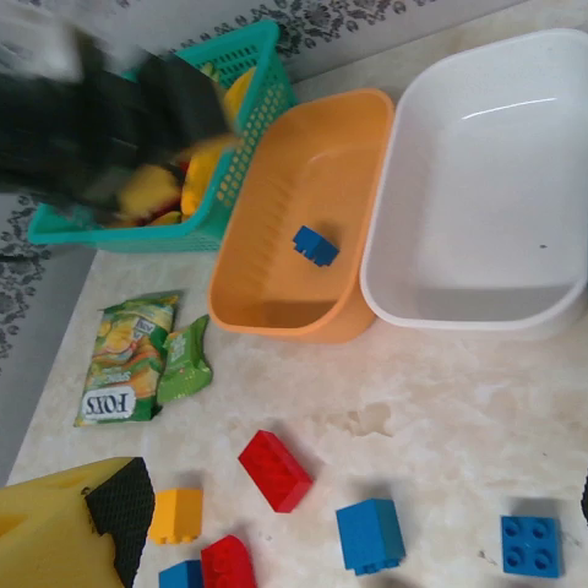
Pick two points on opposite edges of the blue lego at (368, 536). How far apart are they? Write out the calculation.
Physical span ≈ 4.1 cm
Opposite edges: (341, 543), (400, 529)
Span in the image = √((400 - 341)² + (543 - 529)²) = 61 px
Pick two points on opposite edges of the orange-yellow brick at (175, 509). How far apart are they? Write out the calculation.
Physical span ≈ 4.3 cm
Opposite edges: (175, 489), (175, 543)
Span in the image = 543 - 489 = 54 px
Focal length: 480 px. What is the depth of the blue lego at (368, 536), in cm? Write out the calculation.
Depth = focal length × physical span / span in the image = 480 × 4.1 / 61 = 32.3 cm
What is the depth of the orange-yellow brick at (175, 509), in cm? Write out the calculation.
Depth = focal length × physical span / span in the image = 480 × 4.3 / 54 = 38.2 cm
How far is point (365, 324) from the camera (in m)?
0.41
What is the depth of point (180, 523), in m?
0.41
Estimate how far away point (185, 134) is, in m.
0.27
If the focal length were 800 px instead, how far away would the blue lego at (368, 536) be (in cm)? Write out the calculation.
Depth = focal length × physical span / span in the image = 800 × 4.1 / 61 = 53.8 cm
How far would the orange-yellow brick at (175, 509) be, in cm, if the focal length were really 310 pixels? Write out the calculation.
Depth = focal length × physical span / span in the image = 310 × 4.3 / 54 = 24.7 cm
